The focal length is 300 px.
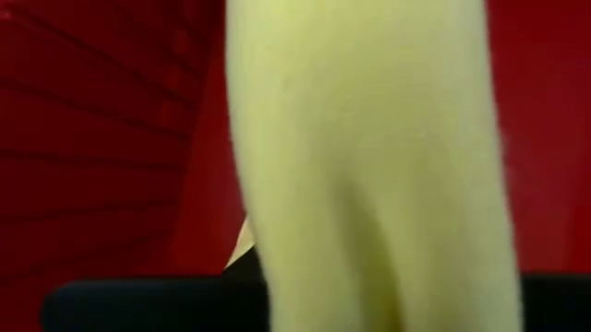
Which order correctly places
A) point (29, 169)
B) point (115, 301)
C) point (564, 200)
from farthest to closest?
1. point (564, 200)
2. point (29, 169)
3. point (115, 301)

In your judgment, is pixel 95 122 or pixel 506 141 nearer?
pixel 95 122

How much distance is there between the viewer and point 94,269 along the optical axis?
210 mm

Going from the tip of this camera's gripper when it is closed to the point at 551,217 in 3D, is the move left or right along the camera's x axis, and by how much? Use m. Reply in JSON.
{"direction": "right", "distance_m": 0.219}

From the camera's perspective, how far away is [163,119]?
0.852 feet

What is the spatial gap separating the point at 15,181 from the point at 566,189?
40.3cm

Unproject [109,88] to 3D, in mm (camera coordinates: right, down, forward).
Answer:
(-123, -53, 198)

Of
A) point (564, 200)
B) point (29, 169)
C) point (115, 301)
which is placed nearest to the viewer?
point (115, 301)

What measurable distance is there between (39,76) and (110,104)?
4.8 cm

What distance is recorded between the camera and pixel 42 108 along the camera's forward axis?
0.16 metres

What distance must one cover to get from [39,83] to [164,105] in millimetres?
105

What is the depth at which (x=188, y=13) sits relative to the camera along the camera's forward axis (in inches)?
10.54

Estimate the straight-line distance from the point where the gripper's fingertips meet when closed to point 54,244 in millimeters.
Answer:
172

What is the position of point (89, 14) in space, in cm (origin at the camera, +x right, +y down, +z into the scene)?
(-12.1, -9.0, 17.5)

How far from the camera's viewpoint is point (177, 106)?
0.28 metres

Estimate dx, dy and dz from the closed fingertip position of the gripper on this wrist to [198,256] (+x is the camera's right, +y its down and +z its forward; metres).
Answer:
(-0.107, 0.071, 0.190)

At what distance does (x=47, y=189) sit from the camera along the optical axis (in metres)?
0.17

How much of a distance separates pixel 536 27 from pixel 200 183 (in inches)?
13.87

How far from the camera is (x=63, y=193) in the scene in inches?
7.10

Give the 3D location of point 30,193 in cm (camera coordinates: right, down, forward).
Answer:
(-14.4, 1.4, 16.2)

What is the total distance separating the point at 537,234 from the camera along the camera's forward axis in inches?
10.47

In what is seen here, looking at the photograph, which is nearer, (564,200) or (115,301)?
(115,301)

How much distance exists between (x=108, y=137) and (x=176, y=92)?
3.27 inches

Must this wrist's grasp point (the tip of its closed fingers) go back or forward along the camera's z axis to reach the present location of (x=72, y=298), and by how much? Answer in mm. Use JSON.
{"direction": "back", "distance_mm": 73}

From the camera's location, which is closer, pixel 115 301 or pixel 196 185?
pixel 115 301

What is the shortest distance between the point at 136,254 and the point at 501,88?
360 millimetres

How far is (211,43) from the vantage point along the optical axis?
310 millimetres
